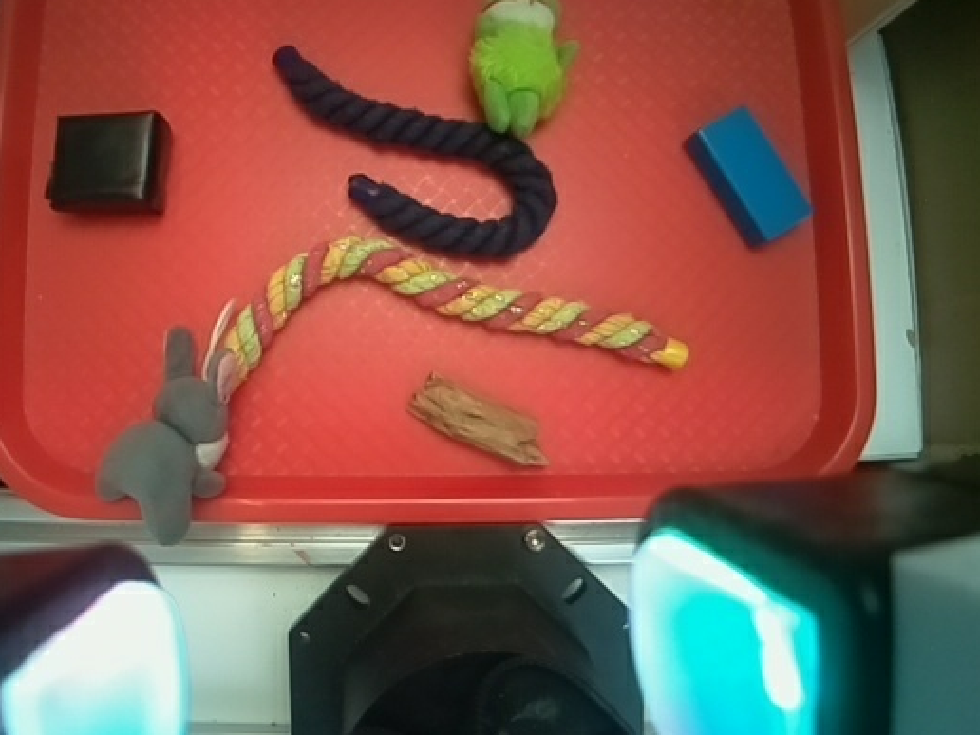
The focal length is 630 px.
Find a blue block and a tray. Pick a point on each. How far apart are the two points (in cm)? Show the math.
Blue block: at (745, 175), depth ≈ 28.0 cm
Tray: at (177, 12), depth ≈ 28.7 cm
Gap in the image plane ≈ 27.6 cm
Depth gap = 28.7 - 28.0 = 0.7 cm
Total distance = sqrt(gap in the image plane^2 + depth gap^2) = sqrt(27.6^2 + 0.7^2) = 27.6 cm
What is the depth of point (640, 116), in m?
0.292
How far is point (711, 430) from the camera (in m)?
0.285
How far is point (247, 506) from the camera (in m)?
0.265
